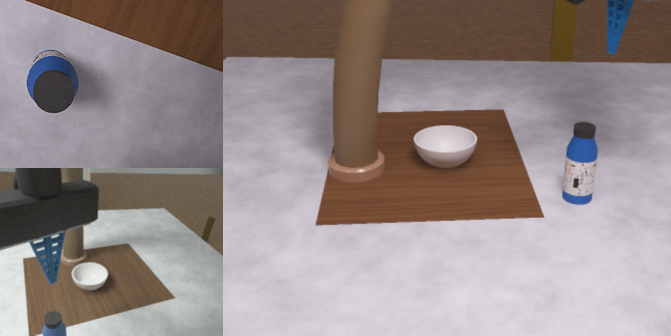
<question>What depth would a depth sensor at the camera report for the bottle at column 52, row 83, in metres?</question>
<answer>0.18</answer>
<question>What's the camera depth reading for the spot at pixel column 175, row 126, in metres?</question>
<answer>0.35</answer>
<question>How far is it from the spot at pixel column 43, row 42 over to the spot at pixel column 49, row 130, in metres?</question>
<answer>0.10</answer>
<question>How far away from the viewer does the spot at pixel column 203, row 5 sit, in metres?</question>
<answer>0.32</answer>
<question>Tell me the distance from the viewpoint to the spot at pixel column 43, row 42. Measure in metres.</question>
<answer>0.29</answer>
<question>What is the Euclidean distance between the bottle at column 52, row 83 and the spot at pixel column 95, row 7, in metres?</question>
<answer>0.14</answer>
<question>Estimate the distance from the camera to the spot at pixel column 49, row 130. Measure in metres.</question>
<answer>0.31</answer>
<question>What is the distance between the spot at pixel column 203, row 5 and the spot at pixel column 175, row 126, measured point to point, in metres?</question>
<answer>0.14</answer>
